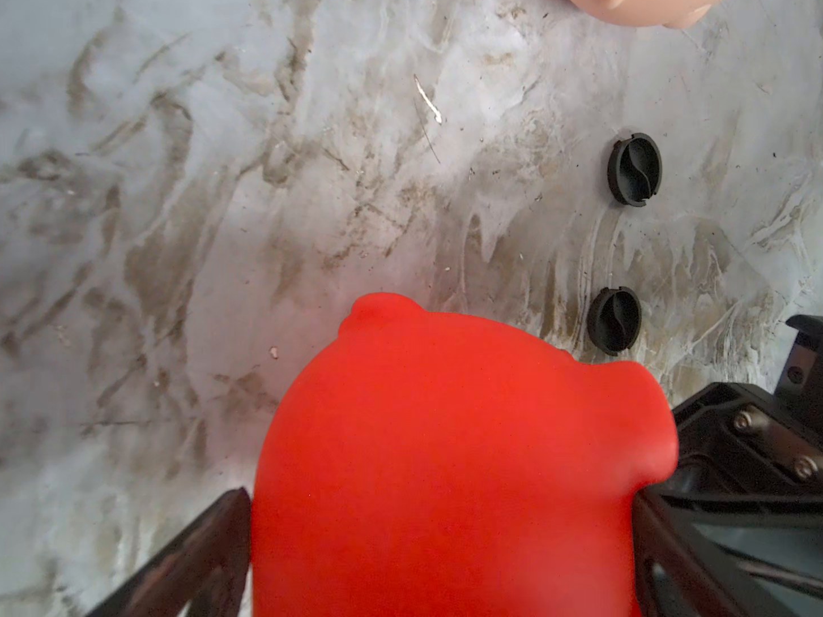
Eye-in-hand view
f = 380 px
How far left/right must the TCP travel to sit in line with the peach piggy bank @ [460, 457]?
Right: 4 mm.
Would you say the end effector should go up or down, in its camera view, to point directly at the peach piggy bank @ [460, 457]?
Up.
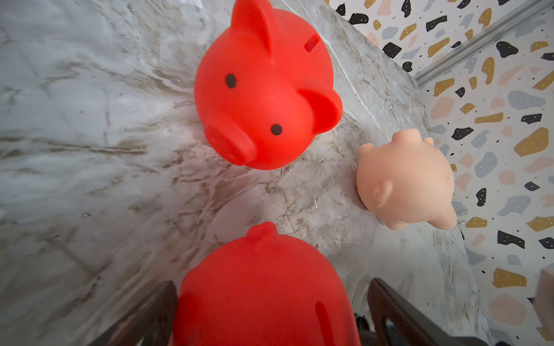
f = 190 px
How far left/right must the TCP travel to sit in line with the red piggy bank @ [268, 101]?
Left: 3 mm.
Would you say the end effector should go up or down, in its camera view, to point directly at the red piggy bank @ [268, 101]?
Up.
